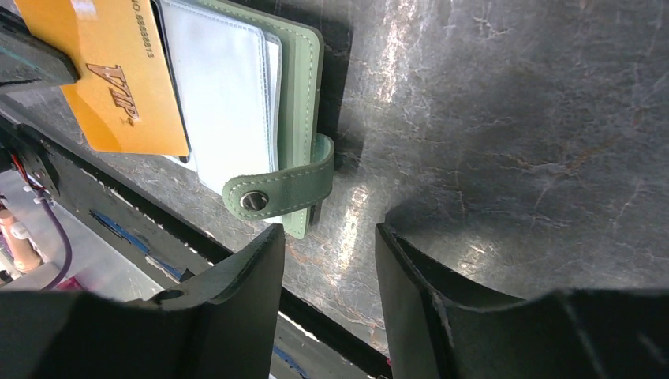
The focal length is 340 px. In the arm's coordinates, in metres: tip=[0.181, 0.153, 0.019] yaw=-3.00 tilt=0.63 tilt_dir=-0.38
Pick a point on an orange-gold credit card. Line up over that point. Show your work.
Orange-gold credit card: at (103, 31)
Spot straight below the gripper: (347, 212)
Error right in the picture ≈ -0.104 m
Error up in the picture ≈ 0.074 m
Picture right, in the arm's axes = (cos(yaw), sin(yaw)) = (cos(-3.00), sin(-3.00)) = (-0.990, -0.141)
Picture up, in the arm's axes = (-sin(yaw), cos(yaw)) = (0.141, -0.990)
Move = error right · picture right + error up · picture up = -0.104 · (-0.990, -0.141) + 0.074 · (0.141, -0.990) = (0.113, -0.059) m
Target = tip + move = (0.181, 0.153) + (0.113, -0.059) = (0.294, 0.094) m
Length of the move = √(0.113² + (-0.059)²) = 0.127 m
Lined up before moving (within 0.02 m)? 0.127 ≥ 0.02, so no
